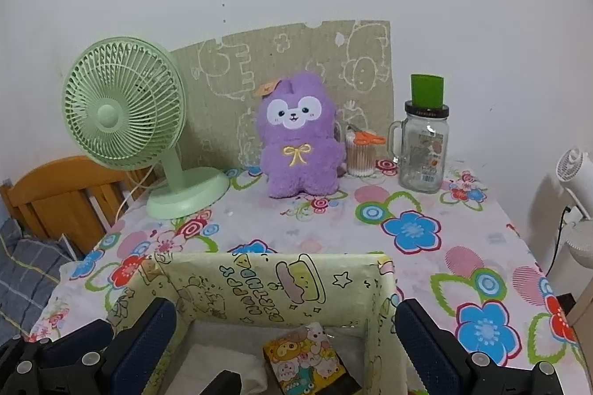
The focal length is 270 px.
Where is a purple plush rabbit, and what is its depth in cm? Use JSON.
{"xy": [303, 156], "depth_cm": 41.0}
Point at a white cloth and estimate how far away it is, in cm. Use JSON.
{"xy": [204, 363], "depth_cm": 19.7}
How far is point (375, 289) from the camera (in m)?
0.177
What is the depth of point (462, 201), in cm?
37.0
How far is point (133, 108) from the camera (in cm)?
30.3
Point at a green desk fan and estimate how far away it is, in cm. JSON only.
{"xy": [123, 90], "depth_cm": 28.6}
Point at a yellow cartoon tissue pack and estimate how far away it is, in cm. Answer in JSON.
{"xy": [317, 386], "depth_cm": 16.9}
